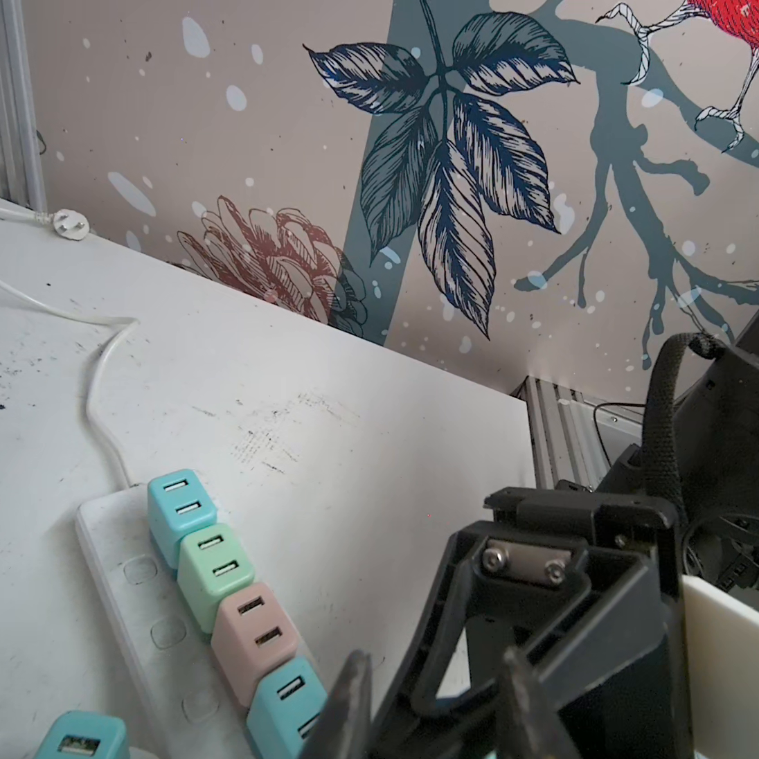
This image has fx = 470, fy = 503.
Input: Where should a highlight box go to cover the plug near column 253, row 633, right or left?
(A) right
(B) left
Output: B
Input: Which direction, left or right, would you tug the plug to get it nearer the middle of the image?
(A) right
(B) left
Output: A
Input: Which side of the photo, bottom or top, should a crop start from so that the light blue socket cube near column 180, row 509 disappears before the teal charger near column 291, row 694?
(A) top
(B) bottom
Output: A
